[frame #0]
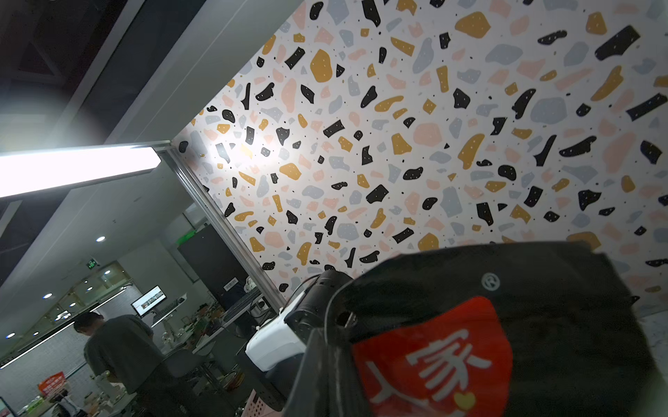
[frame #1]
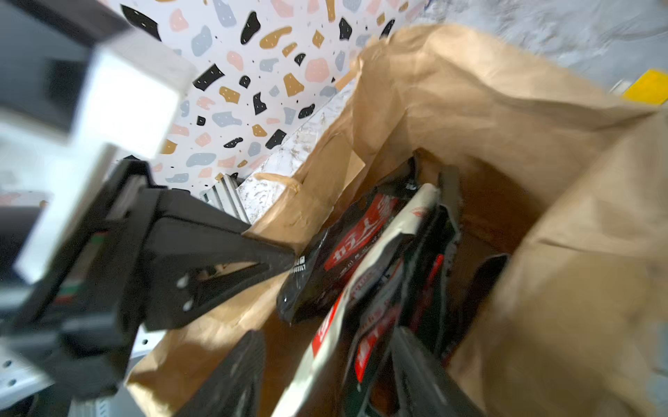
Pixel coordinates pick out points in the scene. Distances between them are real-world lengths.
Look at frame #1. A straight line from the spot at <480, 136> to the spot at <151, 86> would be 16.4 cm long.
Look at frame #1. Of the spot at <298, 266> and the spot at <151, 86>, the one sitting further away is the spot at <298, 266>.
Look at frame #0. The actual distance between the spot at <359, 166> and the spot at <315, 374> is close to 56.4 cm.
